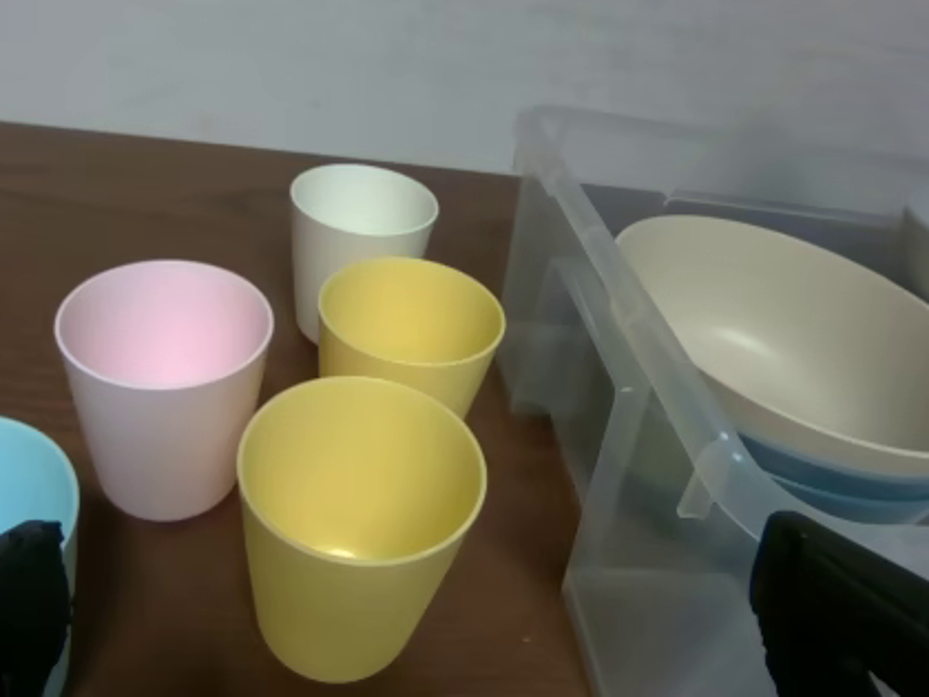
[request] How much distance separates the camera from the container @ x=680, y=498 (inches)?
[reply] 7.8 in
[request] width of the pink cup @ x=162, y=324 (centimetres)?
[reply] 6.8 cm
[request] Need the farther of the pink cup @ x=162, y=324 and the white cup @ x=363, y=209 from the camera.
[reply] the white cup
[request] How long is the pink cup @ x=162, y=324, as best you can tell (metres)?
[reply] 0.099 m
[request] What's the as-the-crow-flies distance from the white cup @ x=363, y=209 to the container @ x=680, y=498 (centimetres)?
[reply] 23.9 cm
